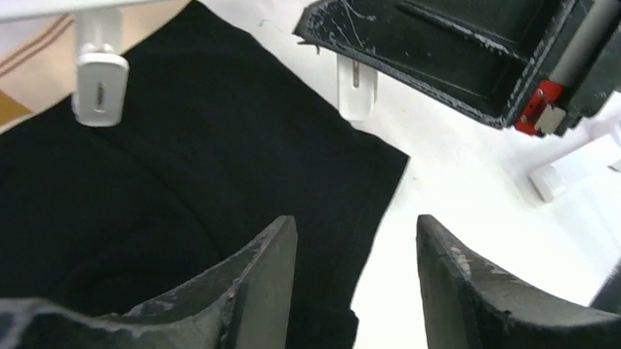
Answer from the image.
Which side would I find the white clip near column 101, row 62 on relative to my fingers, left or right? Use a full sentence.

The white clip near column 101, row 62 lies to the gripper's left.

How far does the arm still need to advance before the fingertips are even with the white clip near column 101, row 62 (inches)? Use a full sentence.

Depth-wise, along the approach, the white clip near column 101, row 62 lies in front of the fingers by 1.3 in.

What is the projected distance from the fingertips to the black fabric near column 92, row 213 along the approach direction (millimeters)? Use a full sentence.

The approach depth from the fingertips to the black fabric near column 92, row 213 is about 25 mm.

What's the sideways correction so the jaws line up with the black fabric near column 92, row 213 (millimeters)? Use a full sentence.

The left/right displacement of the black fabric near column 92, row 213 relative to the tool tip is 119 mm left.

